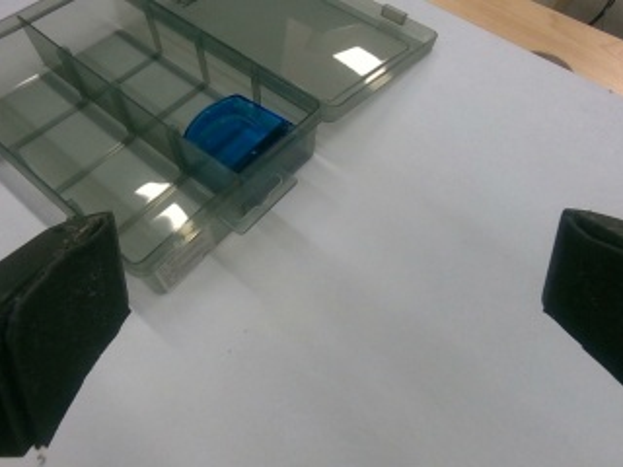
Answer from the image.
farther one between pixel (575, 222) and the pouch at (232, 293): can't see any pouch
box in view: yep
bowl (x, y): not found
